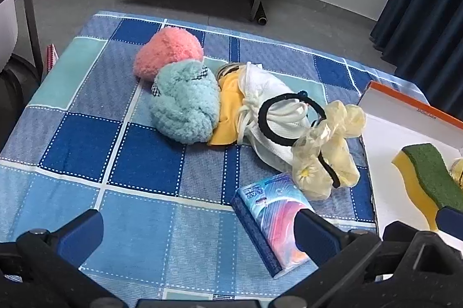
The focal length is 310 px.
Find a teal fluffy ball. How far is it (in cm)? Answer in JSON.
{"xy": [186, 105], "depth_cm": 25.4}
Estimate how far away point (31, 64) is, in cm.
84.5
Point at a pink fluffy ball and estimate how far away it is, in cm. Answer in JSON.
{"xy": [168, 56], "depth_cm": 28.6}
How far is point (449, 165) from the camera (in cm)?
34.3
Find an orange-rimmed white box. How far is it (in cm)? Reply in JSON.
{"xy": [423, 116], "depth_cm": 34.8}
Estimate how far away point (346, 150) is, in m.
0.264
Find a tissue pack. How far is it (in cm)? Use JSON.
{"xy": [274, 220], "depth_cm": 22.2}
